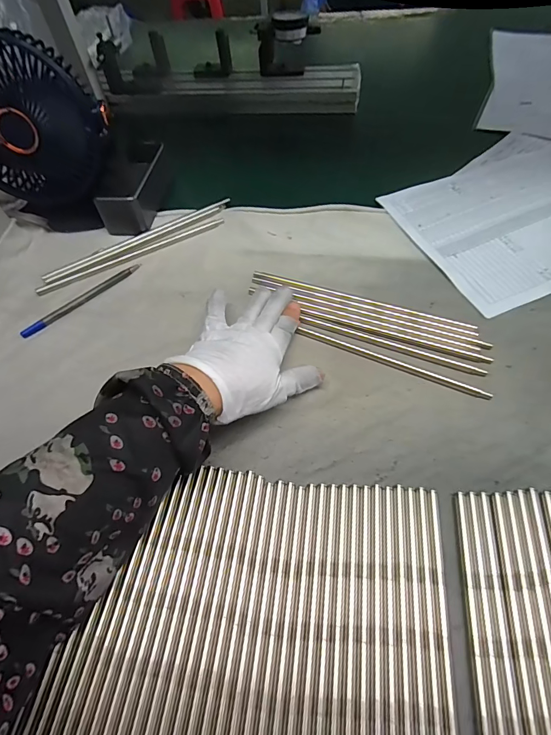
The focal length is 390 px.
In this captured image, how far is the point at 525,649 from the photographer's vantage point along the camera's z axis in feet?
0.74

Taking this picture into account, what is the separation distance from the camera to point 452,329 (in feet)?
1.18

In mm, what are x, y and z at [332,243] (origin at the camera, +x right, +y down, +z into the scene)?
(65, -141, 440)

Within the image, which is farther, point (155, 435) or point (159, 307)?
point (159, 307)

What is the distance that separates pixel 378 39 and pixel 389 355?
0.82 m

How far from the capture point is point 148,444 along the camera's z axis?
0.763ft

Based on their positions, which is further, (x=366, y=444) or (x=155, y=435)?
(x=366, y=444)

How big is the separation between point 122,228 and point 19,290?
0.449 ft

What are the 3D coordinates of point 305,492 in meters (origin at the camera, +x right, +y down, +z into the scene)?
(0.023, 0.093, 0.285)

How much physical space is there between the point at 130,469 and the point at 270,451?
4.62 inches

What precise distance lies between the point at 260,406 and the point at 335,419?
0.07 metres

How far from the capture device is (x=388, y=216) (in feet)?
1.49

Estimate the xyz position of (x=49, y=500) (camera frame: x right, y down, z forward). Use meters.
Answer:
(-0.117, 0.069, 0.200)

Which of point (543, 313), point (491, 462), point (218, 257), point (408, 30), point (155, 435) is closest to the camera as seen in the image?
point (155, 435)

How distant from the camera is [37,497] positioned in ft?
0.65

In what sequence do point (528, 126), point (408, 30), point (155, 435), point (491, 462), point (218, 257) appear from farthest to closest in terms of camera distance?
1. point (408, 30)
2. point (528, 126)
3. point (218, 257)
4. point (491, 462)
5. point (155, 435)

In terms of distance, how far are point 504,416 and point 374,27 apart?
90.6 cm

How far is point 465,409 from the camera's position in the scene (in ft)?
1.03

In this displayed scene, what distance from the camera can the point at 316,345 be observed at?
356 mm

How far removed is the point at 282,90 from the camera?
2.054ft

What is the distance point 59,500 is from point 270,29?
72.0 centimetres

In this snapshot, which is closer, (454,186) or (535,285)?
(535,285)

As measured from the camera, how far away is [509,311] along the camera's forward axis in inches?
14.52
